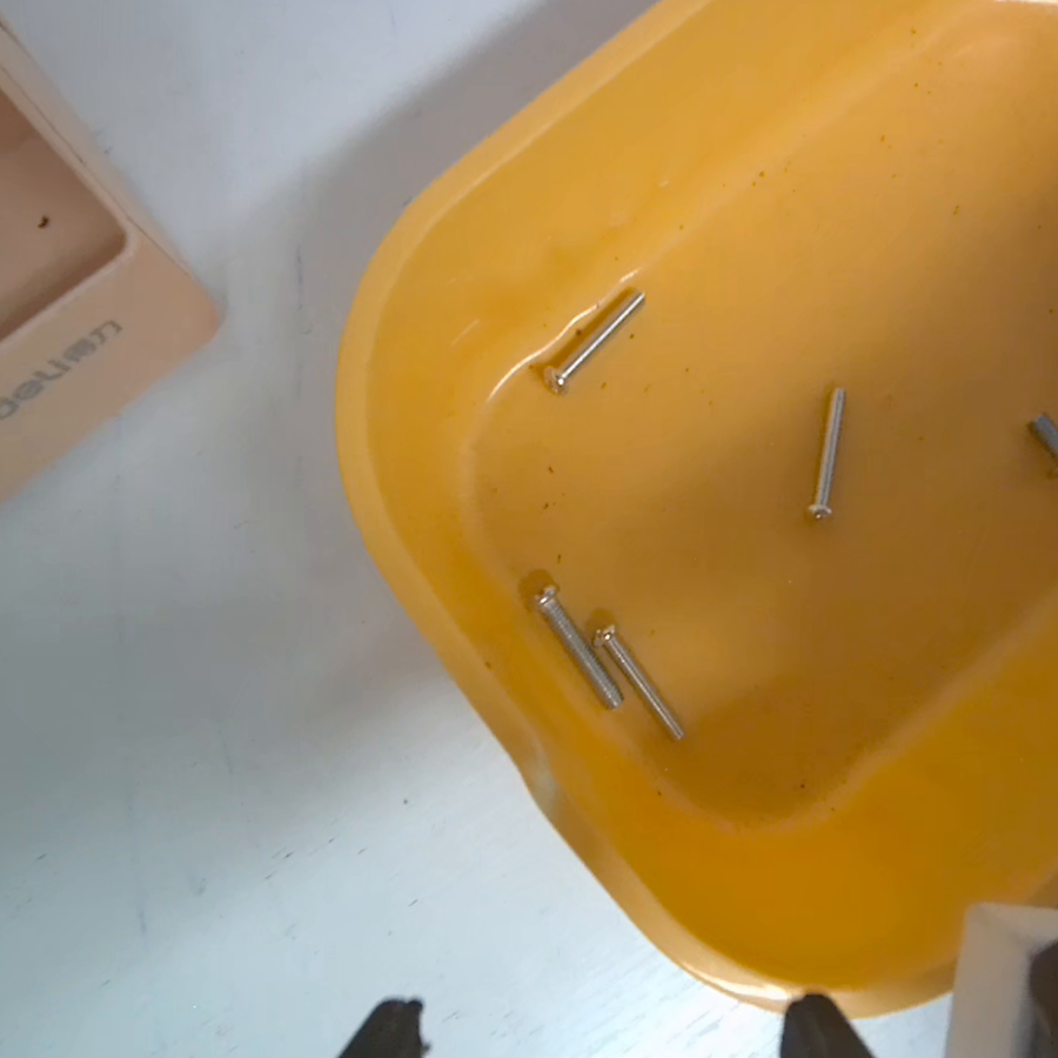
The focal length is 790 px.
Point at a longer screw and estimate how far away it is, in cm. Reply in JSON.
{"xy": [549, 598], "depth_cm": 19.4}
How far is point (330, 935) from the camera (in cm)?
19.5
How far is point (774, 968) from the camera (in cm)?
14.1
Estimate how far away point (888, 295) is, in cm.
21.0
